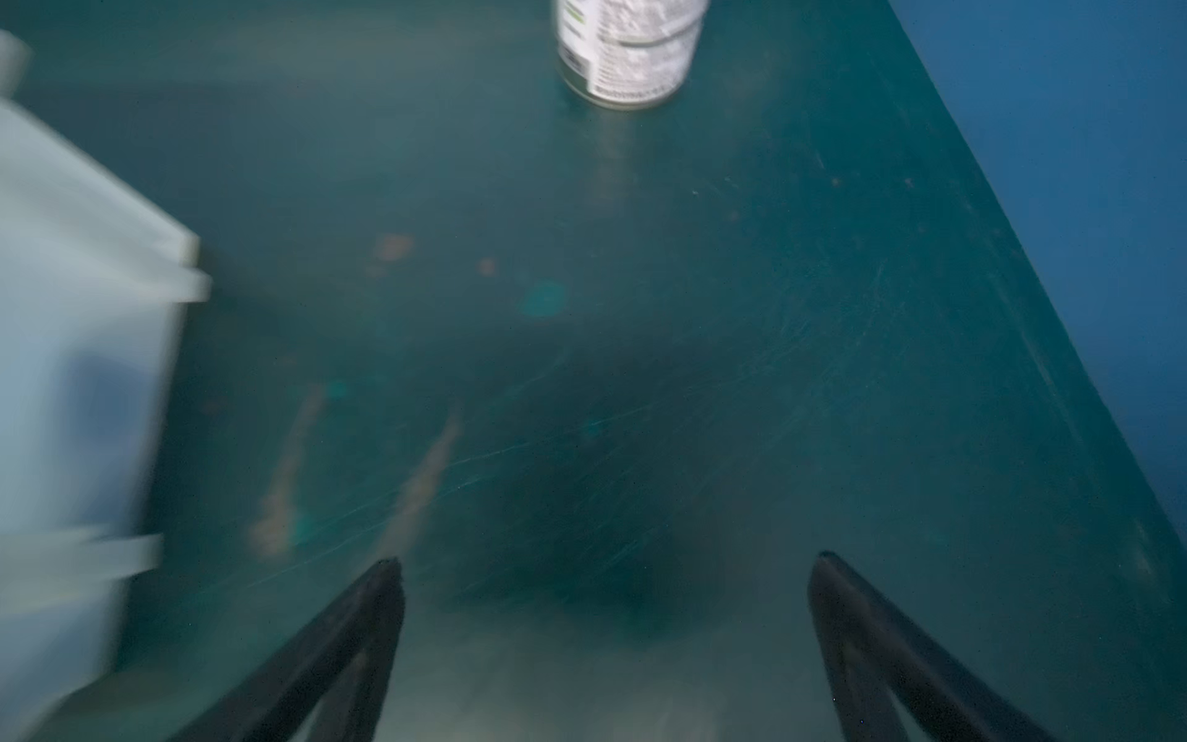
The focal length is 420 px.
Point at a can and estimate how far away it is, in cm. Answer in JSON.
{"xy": [629, 51], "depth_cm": 18.9}
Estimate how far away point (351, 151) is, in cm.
19.3
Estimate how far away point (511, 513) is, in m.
0.151
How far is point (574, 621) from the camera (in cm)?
14.2
